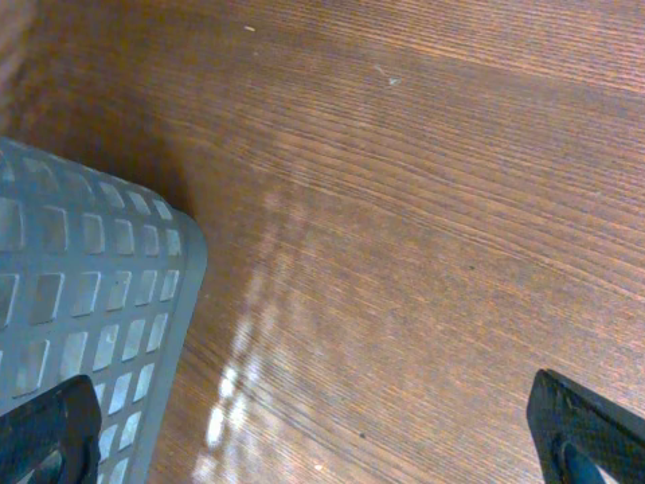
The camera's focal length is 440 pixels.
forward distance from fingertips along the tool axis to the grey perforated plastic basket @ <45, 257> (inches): 4.1
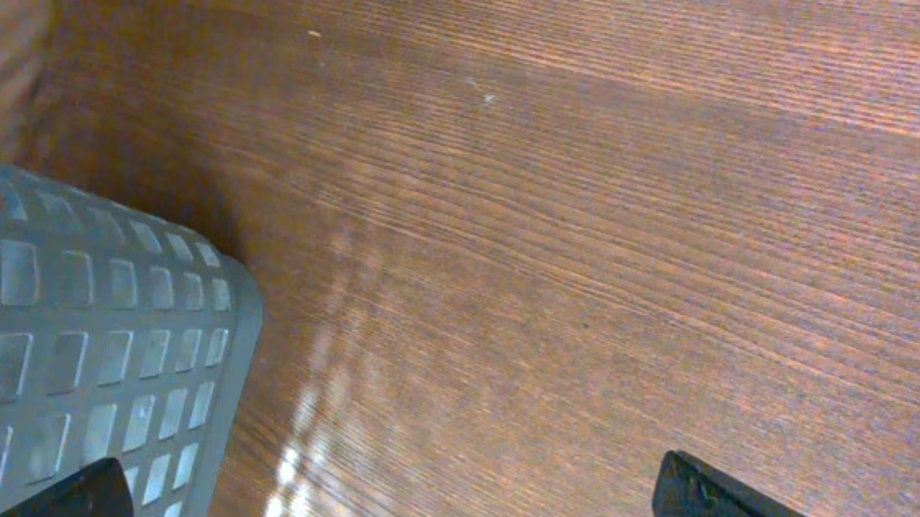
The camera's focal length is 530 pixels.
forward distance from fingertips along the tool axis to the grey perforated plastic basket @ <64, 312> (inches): 4.1
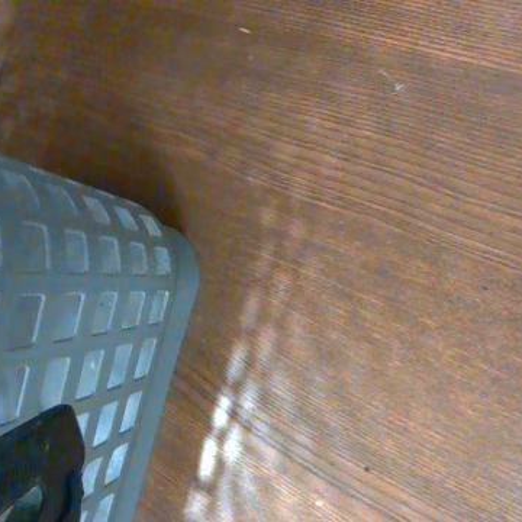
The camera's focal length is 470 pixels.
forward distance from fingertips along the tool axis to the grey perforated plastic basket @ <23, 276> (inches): 4.1
